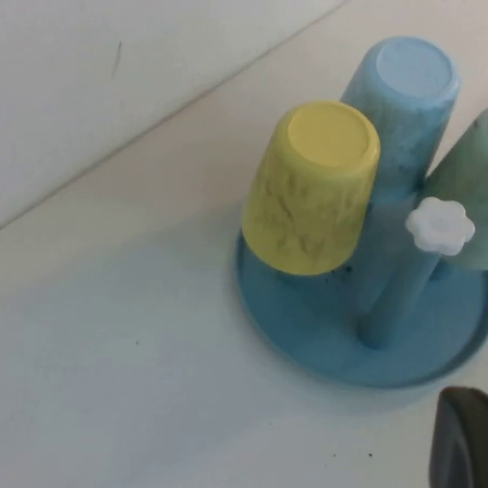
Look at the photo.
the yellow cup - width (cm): 6.3
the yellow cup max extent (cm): 10.4
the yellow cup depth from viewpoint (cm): 36.1
